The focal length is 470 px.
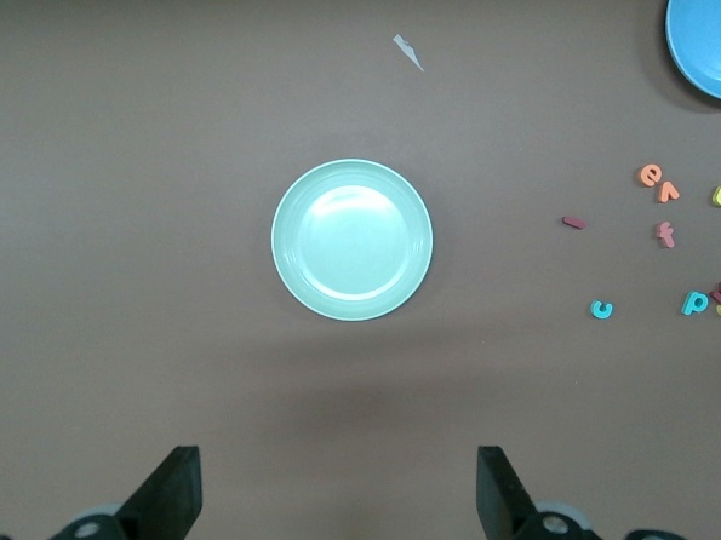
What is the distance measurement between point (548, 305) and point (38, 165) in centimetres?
67.8

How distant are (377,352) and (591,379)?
284 millimetres

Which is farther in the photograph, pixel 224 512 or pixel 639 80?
pixel 224 512

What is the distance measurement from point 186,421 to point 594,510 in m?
0.564

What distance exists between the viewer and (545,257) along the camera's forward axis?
594mm

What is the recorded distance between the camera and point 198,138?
1.951 ft

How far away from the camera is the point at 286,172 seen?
0.595m

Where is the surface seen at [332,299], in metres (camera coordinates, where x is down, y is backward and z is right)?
(0.038, -0.595, -0.035)

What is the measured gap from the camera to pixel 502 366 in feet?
1.992

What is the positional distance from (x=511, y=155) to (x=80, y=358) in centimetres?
62.0

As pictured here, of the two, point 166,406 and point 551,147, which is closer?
point 551,147

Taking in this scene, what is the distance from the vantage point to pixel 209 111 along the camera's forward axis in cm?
59.2

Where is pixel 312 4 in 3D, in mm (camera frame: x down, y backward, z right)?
(-325, -577, -59)

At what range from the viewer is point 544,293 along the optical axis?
0.598 meters

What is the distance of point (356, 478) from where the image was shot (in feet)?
2.050

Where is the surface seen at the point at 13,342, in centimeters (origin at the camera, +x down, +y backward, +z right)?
(9.6, -62.4, -45.9)

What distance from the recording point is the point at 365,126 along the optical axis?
588 millimetres

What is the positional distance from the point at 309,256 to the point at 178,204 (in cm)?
18.0

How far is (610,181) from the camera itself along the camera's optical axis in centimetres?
58.4

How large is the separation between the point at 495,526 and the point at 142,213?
591 millimetres
